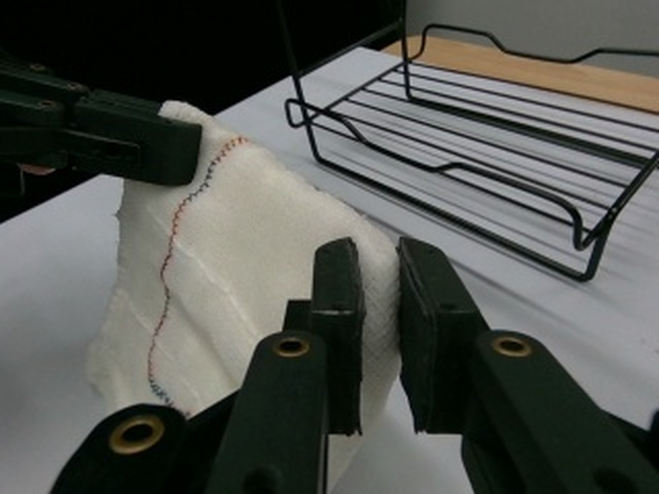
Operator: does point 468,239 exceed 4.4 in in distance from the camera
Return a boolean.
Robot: True
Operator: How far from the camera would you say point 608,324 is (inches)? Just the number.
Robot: 8
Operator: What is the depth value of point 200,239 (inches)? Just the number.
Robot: 6
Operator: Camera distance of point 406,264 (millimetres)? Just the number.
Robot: 92
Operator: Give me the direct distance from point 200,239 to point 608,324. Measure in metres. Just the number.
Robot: 0.18
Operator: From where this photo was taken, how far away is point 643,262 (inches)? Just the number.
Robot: 8
